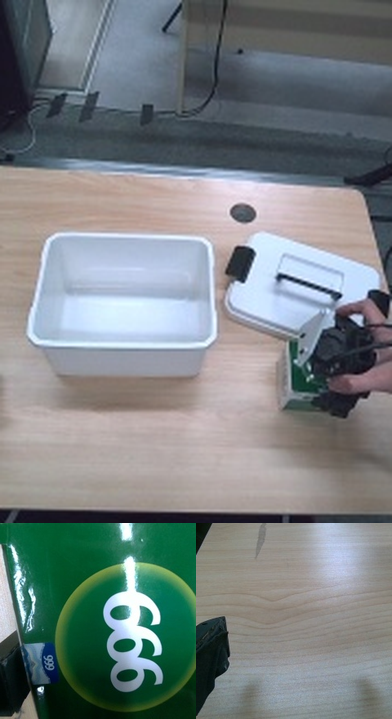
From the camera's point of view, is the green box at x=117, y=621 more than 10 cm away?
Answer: Nope
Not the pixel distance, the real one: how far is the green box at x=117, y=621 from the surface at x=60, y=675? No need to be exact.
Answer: Straight line: 3 cm.
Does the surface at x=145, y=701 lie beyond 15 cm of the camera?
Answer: Nope
